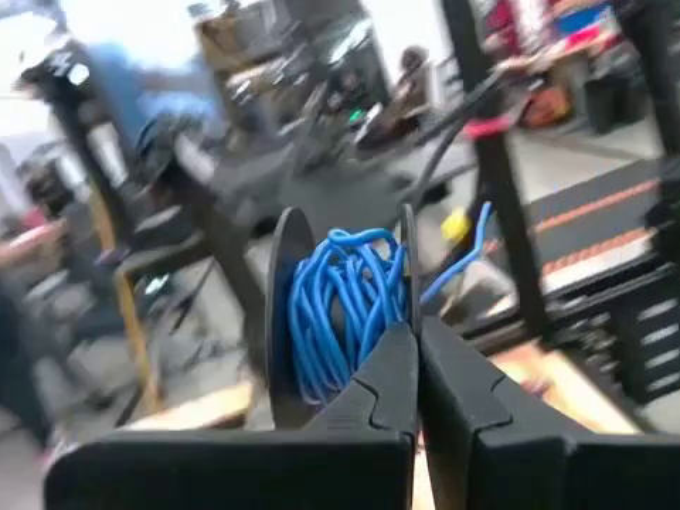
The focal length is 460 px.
Question: Can you see whether point (448, 414) or point (53, 373) is farther from the camera?
Answer: point (53, 373)

Question: camera to point (483, 114) distance pls
Measure in metres.
Answer: 0.535

Question: Which is the closer of the two, point (663, 112) or point (411, 405)?
Answer: point (411, 405)

Question: How far does the camera sit from point (496, 412) in metres?
Answer: 0.060

